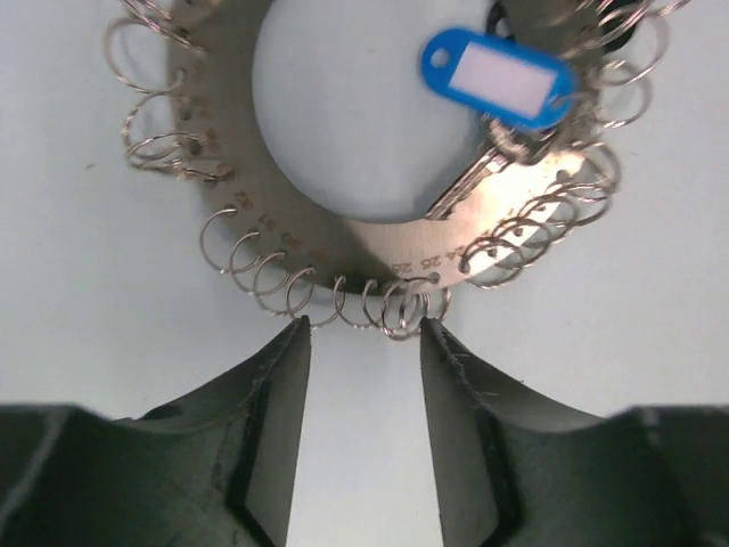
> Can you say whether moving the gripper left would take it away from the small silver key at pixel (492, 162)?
yep
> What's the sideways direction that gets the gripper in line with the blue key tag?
right
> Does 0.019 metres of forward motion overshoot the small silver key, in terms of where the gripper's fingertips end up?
nope
